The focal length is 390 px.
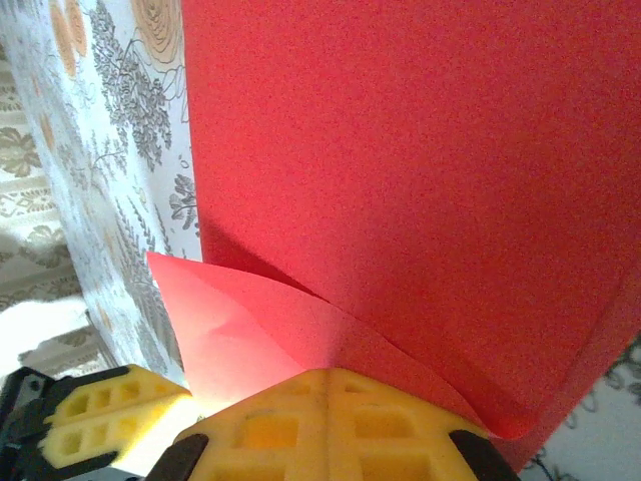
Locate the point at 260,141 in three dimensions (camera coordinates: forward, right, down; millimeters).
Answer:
(88, -14, -22)

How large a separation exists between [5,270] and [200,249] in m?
0.59

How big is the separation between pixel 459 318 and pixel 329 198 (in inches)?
1.28

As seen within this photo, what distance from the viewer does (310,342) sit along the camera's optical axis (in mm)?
95

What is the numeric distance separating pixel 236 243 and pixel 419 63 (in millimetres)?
70

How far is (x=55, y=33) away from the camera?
0.744 feet

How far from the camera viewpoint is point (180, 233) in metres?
0.15

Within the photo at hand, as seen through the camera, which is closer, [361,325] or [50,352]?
[361,325]

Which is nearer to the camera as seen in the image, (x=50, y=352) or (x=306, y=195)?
(x=306, y=195)

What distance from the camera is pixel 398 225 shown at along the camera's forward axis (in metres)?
0.07

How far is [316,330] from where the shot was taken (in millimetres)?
92

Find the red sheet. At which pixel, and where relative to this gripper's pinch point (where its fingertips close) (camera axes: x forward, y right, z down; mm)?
(401, 170), offset (-30, 11, -47)

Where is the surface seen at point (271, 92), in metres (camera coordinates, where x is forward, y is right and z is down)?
(0.080, -0.011, -0.030)

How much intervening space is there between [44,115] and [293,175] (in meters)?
0.38

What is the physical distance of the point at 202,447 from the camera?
6.0 cm

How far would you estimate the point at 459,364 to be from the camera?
6.5 centimetres

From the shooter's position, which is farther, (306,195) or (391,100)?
(306,195)

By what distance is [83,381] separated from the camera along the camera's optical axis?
0.20 m
